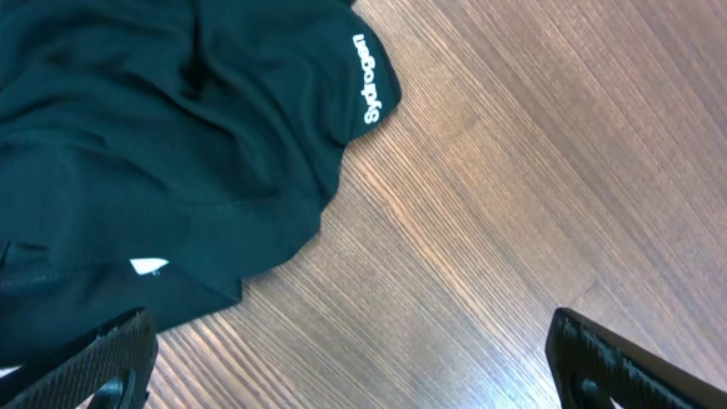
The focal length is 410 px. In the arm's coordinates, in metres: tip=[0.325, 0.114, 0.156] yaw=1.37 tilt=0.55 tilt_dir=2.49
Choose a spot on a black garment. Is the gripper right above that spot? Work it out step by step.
Black garment: pixel (174, 81)
Going straight down, the gripper lands at: (292, 253)
Error right in the image ≈ -0.059 m
Error up in the image ≈ 0.086 m
Image right, in the arm's axes = (cos(yaw), sin(yaw)) = (cos(1.37), sin(1.37)) = (0.199, 0.980)
Image up, in the arm's axes = (-sin(yaw), cos(yaw)) = (-0.980, 0.199)
Move = error right × image right + error up × image up = -0.059 × (0.199, 0.980) + 0.086 × (-0.980, 0.199) = (-0.096, -0.041) m
New position = tip + move = (0.325, 0.114) + (-0.096, -0.041) = (0.229, 0.073) m
Length of the move = √((-0.096)² + (-0.041)²) = 0.104 m
Lined up (within 0.02 m)? 0.104 ≥ 0.02, so no
